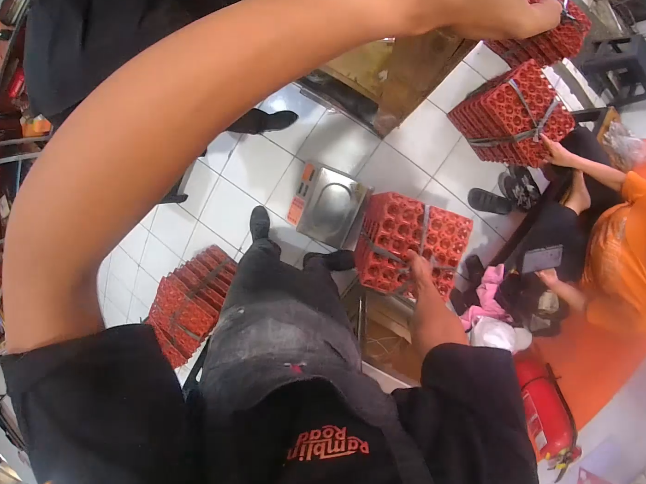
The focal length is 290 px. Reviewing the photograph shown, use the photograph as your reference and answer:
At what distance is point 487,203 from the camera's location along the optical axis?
1229 millimetres

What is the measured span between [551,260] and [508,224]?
0.613 metres

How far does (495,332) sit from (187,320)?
47.27 inches

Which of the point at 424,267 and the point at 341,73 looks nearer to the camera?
the point at 341,73

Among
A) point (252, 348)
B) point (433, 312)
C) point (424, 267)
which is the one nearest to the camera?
point (252, 348)

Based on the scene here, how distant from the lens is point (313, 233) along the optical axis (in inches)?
52.79

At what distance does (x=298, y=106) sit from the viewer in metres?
1.276

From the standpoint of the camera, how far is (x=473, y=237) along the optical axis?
133.5cm

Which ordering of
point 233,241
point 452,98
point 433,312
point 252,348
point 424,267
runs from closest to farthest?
1. point 252,348
2. point 433,312
3. point 424,267
4. point 452,98
5. point 233,241

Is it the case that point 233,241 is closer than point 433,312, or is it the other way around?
point 433,312

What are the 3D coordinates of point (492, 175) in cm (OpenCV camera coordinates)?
(84.2, -32.6, 120.5)

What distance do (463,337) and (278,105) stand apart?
1.253 metres

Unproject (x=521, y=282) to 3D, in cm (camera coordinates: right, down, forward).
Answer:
(70.2, 14.9, 82.2)

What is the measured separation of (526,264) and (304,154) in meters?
1.064

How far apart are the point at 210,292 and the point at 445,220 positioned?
99.6cm

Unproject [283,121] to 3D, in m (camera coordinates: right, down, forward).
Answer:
(-0.194, -0.579, 1.271)

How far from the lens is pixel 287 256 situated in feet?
4.490

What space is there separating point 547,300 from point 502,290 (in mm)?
190

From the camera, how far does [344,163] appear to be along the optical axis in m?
1.298

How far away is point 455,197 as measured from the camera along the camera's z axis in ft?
4.167

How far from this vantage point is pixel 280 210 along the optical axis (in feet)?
4.543

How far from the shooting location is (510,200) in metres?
1.182
